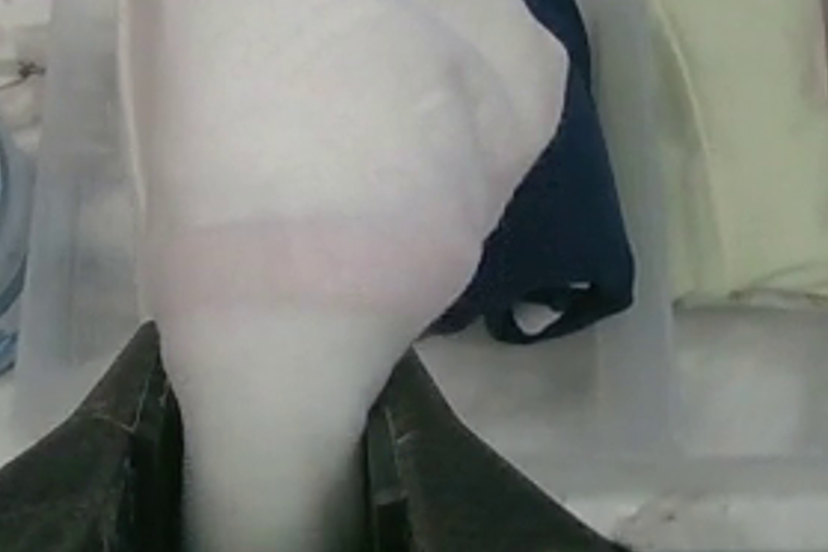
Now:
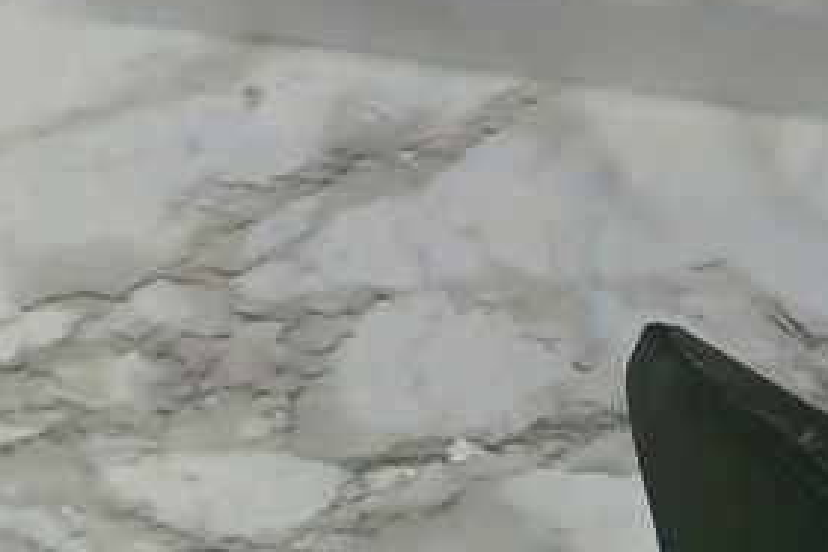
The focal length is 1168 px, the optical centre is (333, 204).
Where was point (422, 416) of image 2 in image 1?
out of view
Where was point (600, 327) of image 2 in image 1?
out of view
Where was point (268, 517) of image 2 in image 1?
out of view
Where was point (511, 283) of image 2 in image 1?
out of view
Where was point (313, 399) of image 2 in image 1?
out of view
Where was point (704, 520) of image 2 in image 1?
on the gripper
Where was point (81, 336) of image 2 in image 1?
out of view
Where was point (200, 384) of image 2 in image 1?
out of view
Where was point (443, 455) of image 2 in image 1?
out of view
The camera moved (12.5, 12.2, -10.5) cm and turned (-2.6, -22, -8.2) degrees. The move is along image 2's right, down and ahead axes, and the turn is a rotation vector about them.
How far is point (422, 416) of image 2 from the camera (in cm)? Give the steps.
Match in image 1: out of view, so can't triangulate
Depth ≈ 34.1 cm
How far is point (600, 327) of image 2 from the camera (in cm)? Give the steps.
Match in image 1: out of view, so can't triangulate
Depth ≈ 33.6 cm
